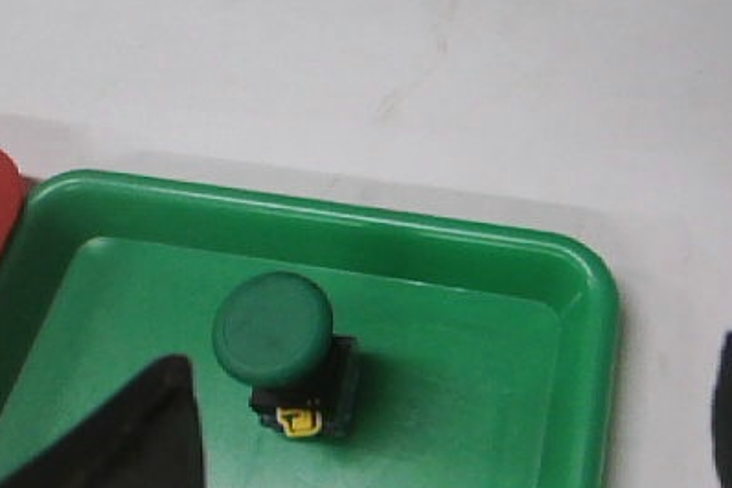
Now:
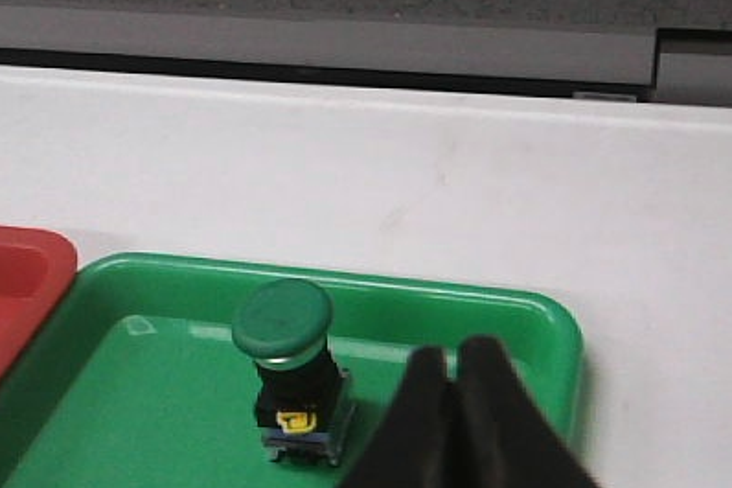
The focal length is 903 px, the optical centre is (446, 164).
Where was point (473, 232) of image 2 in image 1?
[484, 126]
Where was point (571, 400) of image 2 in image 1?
[606, 381]
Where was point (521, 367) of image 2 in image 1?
[547, 313]
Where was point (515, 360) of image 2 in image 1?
[540, 307]
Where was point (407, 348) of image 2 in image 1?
[415, 286]
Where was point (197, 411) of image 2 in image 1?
hidden
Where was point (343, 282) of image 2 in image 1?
[337, 218]
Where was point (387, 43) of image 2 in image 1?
out of view
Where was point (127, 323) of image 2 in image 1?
[94, 245]
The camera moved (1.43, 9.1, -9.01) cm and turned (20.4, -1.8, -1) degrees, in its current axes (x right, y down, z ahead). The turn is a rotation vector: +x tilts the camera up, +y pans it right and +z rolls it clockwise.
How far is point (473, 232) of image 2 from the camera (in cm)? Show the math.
Same point in image 1: (484, 126)
Lens distortion: small
Without the rotation = (484, 126) rotated by (-20.4, 1.8, 1) degrees = (513, 458)
Shift in y = 458 - 232 = 226 px
Pixels from centre = 458 - 164 = 294 px
Depth = (focal length * move down - pixels from centre * move ahead) / shift = (903 * 9.1 - 294 * (-9.01)) / 226 = (8217.3 - (-2648.94)) / 226 = 10866.24 / 226 = 48.1 cm
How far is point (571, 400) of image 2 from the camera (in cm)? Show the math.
Same point in image 1: (606, 381)
Lens distortion: small
Without the rotation = (606, 381) rotated by (-20.4, 1.8, 1) degrees = (658, 778)
Shift in y = 778 - 400 = 378 px
Pixels from centre = 778 - 164 = 614 px
Depth = (focal length * move down - pixels from centre * move ahead) / shift = (903 * 9.1 - 614 * (-9.01)) / 378 = (8217.3 - (-5532.14)) / 378 = 13749.44 / 378 = 36.4 cm
